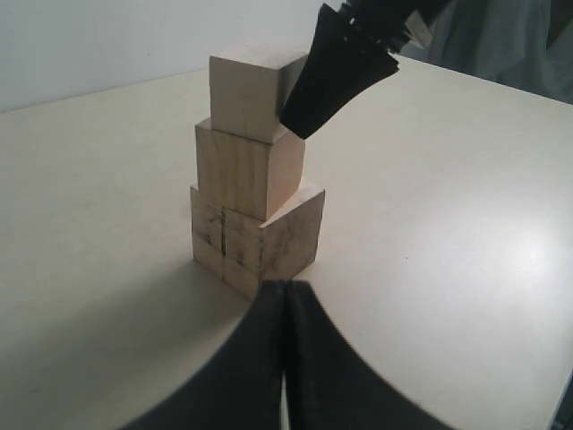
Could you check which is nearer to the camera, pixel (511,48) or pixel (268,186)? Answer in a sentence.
I'd say pixel (268,186).
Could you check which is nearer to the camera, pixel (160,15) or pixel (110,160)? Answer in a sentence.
I'd say pixel (110,160).
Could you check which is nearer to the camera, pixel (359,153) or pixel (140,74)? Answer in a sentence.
I'd say pixel (359,153).
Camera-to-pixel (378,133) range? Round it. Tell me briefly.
Depth: 65 centimeters.
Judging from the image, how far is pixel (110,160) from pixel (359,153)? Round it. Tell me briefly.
Approximately 32 centimeters.
